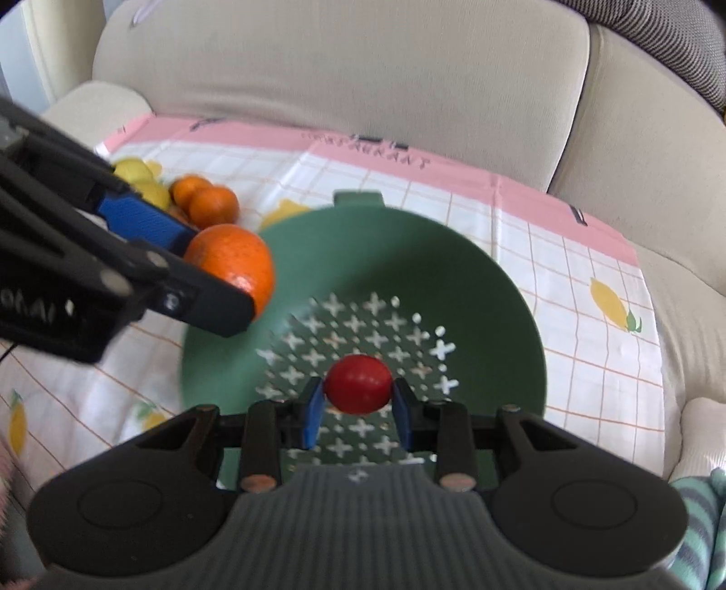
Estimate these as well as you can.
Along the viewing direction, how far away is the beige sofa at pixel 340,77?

416 mm or so.

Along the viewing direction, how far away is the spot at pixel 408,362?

256 mm or so.

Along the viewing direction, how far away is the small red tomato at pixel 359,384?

142 mm or so.

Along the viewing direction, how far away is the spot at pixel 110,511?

38 mm or so.

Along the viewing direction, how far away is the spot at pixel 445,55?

361 mm or so.

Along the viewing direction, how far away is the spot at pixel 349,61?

399 mm or so.

